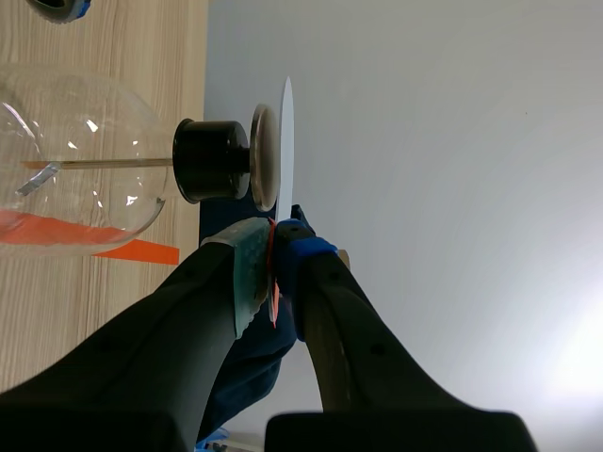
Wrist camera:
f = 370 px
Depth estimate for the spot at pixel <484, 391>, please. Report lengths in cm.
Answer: Roughly 156.3 centimetres.
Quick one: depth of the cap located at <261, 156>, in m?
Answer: I'd estimate 0.154 metres.
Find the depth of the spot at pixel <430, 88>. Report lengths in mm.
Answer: The spot at pixel <430, 88> sits about 891 millimetres away.
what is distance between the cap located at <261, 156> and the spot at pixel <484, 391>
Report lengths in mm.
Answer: approx 1775 millimetres
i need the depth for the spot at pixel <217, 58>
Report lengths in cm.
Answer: 87.8 centimetres or so.
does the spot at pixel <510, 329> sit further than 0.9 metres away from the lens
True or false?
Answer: true
